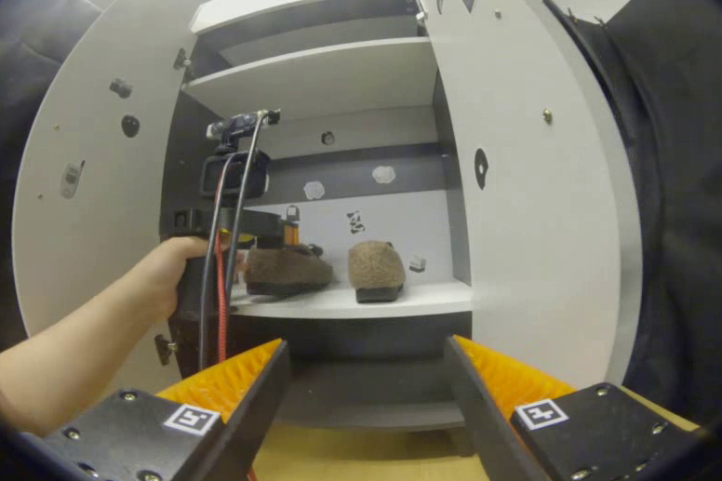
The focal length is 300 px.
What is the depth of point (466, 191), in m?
0.33
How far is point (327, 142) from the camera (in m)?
0.68
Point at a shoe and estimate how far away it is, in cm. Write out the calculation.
Position in the image: (376, 263)
Endpoints: (348, 273), (403, 270)
Span in pixels = √((403 - 348)² + (273 - 270)²) = 55 px
Physical span ≈ 7.1 cm
Distance from the camera = focal length · physical span / span in pixels = 300 · 7.1 / 55 = 38.7 cm
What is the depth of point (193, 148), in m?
0.52
